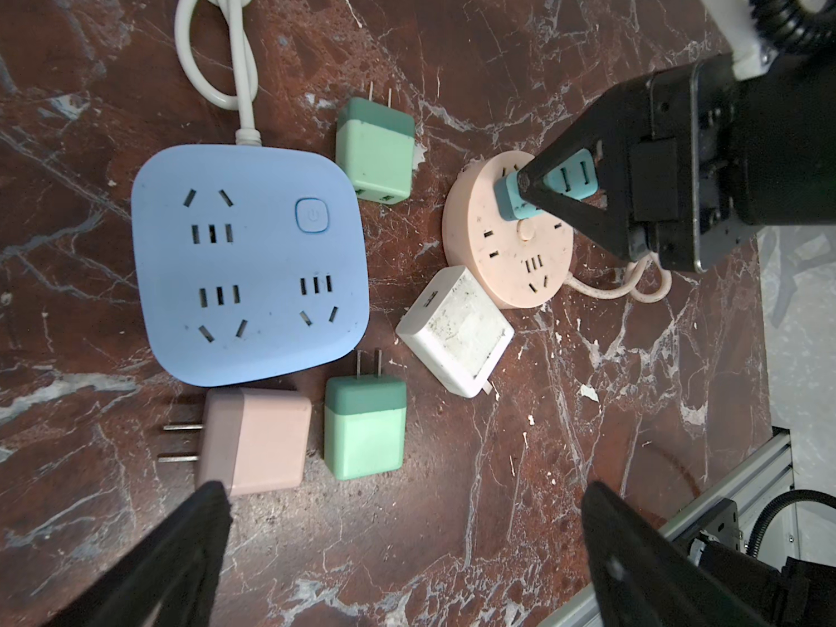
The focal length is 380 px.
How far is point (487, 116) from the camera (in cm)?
28.1
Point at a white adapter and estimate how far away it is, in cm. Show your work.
Location: (453, 328)
Edge pixels: (423, 292), (494, 368)
Size in the image = sqrt((494 - 423)**2 + (368 - 292)**2) = 104 px
Real size ~ 6.3 cm
Distance = focal length * real size / size in the image = 380 * 6.3 / 104 = 23.0 cm
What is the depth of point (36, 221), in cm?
15.5
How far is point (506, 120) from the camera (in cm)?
29.1
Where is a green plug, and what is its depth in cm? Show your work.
Location: (363, 400)
Edge pixels: (324, 414), (405, 414)
Size in the image = 405 - 324 = 81 px
Real size ~ 4.4 cm
Distance = focal length * real size / size in the image = 380 * 4.4 / 81 = 20.6 cm
